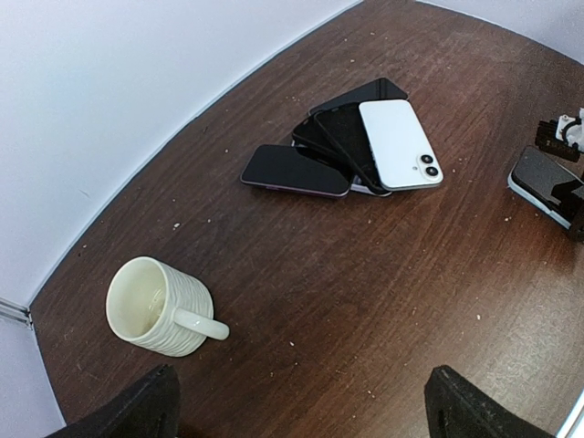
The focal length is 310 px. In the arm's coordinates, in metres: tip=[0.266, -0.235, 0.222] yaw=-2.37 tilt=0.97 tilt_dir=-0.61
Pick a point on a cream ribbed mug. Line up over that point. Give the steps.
Cream ribbed mug: at (162, 317)
Going straight down, the gripper lands at: (357, 386)
Gap right in the image ~ -0.168 m
Gap up in the image ~ 0.056 m
Image right, in the arm's axes = (cos(yaw), sin(yaw)) = (cos(-2.37), sin(-2.37)) = (-0.717, -0.697)
Image up, in the arm's axes = (-sin(yaw), cos(yaw)) = (0.697, -0.717)
Move = gap right * image right + gap up * image up = -0.168 * (-0.717, -0.697) + 0.056 * (0.697, -0.717) = (0.159, 0.077) m
New position = tip + move = (0.266, -0.235) + (0.159, 0.077) = (0.425, -0.158) m
Length of the move = sqrt(0.159**2 + 0.077**2) = 0.177 m
Already lined up (within 0.02 m)? 0.177 >= 0.02, so no
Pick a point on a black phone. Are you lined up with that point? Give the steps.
Black phone: at (538, 178)
Going straight down, the gripper lands at: (357, 386)
Gap right in the image ~ 0.248 m
Gap up in the image ~ 0.203 m
Image right, in the arm's axes = (cos(yaw), sin(yaw)) = (cos(-2.37), sin(-2.37)) = (-0.717, -0.697)
Image up, in the arm's axes = (-sin(yaw), cos(yaw)) = (0.697, -0.717)
Move = gap right * image right + gap up * image up = 0.248 * (-0.717, -0.697) + 0.203 * (0.697, -0.717) = (-0.036, -0.318) m
New position = tip + move = (0.266, -0.235) + (-0.036, -0.318) = (0.230, -0.553) m
Length of the move = sqrt((-0.036)**2 + (-0.318)**2) = 0.320 m
Lined up (within 0.02 m)? 0.320 >= 0.02, so no
